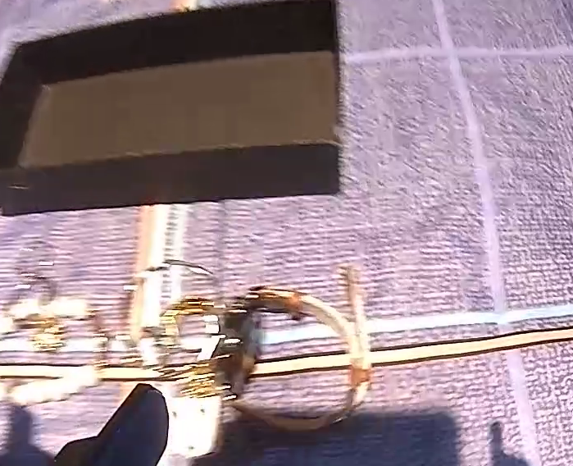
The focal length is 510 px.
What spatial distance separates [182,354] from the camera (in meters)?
0.216

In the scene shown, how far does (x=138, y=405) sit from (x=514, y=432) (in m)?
0.148

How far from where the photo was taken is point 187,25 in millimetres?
258

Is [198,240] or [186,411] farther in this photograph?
[198,240]

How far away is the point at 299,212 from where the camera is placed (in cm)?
23.9

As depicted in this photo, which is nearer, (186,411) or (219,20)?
(186,411)

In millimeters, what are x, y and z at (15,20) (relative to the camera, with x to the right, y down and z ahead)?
(-223, -166, 335)

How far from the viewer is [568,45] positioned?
9.92 inches

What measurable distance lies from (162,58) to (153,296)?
0.464ft

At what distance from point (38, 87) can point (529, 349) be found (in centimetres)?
31.9

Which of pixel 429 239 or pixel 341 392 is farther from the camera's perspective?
pixel 429 239

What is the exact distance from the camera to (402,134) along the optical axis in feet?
0.802

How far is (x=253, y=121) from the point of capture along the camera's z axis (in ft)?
0.858

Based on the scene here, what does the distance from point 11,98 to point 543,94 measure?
0.309 m

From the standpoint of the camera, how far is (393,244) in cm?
22.2

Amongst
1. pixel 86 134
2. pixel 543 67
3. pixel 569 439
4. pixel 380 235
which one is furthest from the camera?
pixel 86 134

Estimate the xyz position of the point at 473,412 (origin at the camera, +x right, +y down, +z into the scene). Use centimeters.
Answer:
(7.3, 7.2, 18.3)

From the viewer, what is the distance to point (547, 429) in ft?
0.565

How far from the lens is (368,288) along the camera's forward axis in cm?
21.5

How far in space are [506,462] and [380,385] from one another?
6.1cm

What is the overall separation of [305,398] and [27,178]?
168mm

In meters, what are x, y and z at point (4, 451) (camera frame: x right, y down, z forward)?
(-0.142, 0.103, 0.201)

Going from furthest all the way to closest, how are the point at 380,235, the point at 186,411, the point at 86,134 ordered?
the point at 86,134 > the point at 380,235 > the point at 186,411
